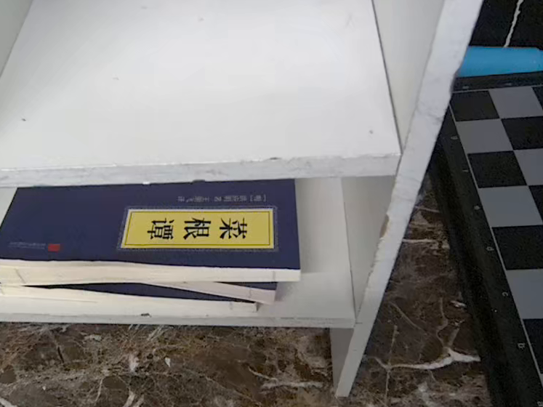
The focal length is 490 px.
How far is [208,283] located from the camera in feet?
0.933

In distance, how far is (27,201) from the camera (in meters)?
0.298

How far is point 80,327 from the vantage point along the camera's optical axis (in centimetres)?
41.3

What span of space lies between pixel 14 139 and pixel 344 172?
0.474ft

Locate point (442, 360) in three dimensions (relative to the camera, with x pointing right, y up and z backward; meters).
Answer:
(0.133, -0.119, -0.405)

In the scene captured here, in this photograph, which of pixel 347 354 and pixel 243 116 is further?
pixel 347 354

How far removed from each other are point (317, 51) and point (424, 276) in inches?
10.72

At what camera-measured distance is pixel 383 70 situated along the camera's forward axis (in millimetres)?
229

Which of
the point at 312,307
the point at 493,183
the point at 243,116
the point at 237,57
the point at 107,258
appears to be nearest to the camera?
the point at 243,116

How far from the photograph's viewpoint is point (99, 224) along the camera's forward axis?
0.291 metres

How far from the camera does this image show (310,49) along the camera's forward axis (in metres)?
0.239

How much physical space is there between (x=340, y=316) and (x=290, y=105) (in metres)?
0.138

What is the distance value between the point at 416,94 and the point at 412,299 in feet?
0.943

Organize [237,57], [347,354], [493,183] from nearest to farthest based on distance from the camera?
[237,57] < [347,354] < [493,183]

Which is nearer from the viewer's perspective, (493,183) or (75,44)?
(75,44)

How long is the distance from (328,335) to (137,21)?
10.85 inches

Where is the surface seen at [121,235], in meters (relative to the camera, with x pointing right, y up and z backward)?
(-0.092, -0.019, -0.287)

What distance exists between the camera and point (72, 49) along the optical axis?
245mm

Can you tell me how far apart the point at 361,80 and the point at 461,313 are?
0.274 metres

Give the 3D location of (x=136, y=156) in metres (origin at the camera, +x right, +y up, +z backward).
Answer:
(-0.057, 0.018, -0.199)

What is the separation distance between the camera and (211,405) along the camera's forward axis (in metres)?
0.375

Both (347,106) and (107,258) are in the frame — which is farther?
(107,258)

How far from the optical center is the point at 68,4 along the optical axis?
10.61 inches
